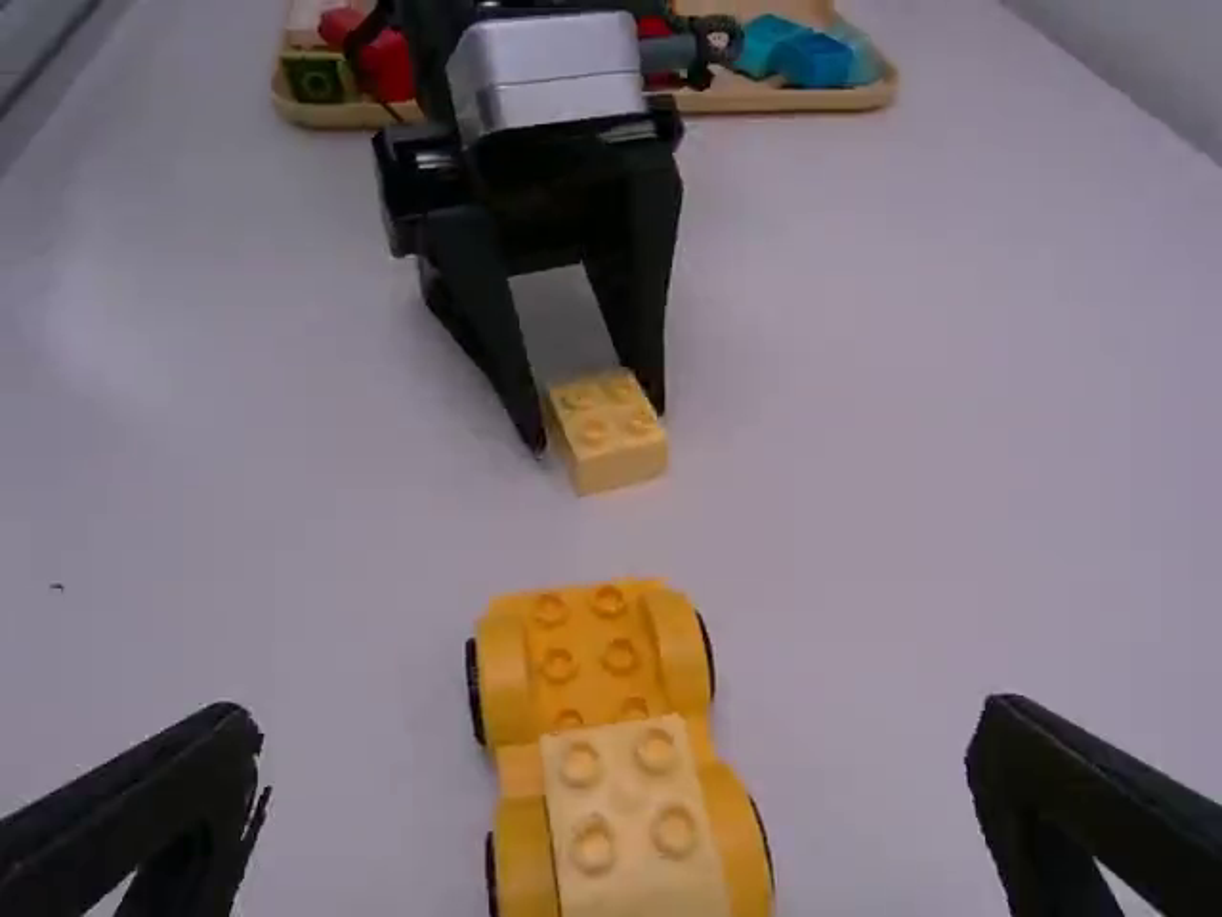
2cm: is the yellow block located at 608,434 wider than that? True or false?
True

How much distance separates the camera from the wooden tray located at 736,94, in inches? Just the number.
17.3

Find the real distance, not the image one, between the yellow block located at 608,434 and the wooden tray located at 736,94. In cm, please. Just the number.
29.4

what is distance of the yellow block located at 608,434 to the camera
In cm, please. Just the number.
24.7

